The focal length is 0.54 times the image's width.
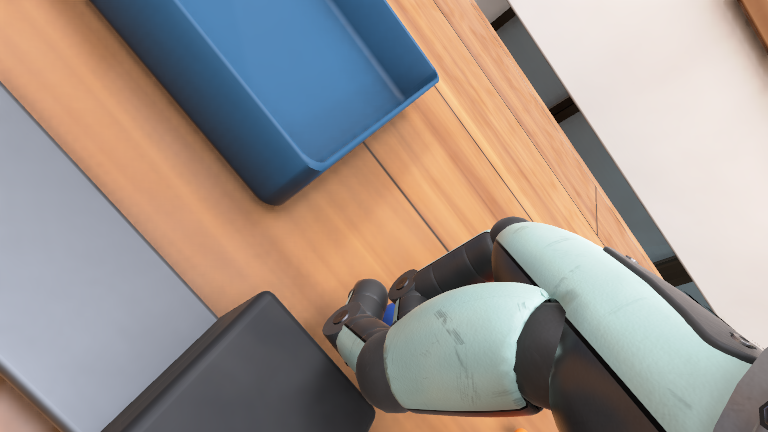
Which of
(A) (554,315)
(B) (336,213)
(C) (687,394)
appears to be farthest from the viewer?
(B) (336,213)

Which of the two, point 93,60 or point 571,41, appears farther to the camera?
point 571,41

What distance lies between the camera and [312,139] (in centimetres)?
20.5

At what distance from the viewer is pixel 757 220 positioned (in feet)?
2.312

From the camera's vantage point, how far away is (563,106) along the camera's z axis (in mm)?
2286

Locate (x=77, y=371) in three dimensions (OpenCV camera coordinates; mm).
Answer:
(-71, 36, 98)

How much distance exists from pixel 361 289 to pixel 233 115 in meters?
0.077

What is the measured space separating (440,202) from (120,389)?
0.204 metres

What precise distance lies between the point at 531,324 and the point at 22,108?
13.9 cm

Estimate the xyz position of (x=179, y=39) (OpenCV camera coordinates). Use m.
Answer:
(-0.070, -0.060, 0.144)

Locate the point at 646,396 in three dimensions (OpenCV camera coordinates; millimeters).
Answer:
(33, 23, 53)

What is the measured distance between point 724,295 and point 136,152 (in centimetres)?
97.7

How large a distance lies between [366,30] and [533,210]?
0.219 metres

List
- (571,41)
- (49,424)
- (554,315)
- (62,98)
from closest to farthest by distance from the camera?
(554,315)
(49,424)
(62,98)
(571,41)

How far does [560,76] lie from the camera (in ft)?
2.352

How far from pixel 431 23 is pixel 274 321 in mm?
380

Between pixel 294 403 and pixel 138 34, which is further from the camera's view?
pixel 138 34

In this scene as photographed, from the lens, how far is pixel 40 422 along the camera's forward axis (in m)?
0.098

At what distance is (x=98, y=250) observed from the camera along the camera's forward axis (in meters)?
0.112

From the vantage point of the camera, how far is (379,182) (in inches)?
9.24

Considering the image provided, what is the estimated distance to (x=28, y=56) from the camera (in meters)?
0.131

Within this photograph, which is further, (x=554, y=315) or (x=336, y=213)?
(x=336, y=213)

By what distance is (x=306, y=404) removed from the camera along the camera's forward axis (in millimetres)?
107
